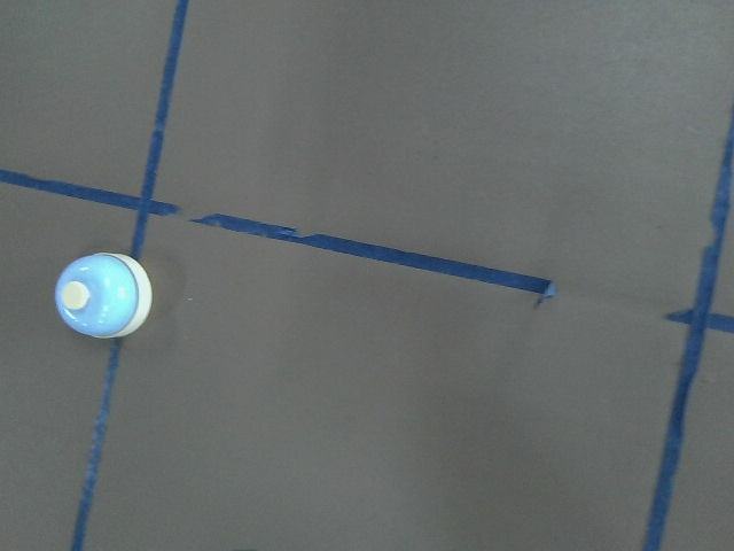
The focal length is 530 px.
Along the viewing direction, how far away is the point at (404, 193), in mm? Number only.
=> 370
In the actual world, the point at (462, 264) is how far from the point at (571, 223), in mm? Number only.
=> 76
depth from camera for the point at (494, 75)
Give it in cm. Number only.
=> 36.1
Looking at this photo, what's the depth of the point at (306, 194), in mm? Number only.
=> 382
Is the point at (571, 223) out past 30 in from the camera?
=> No.
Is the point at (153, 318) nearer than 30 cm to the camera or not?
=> No.
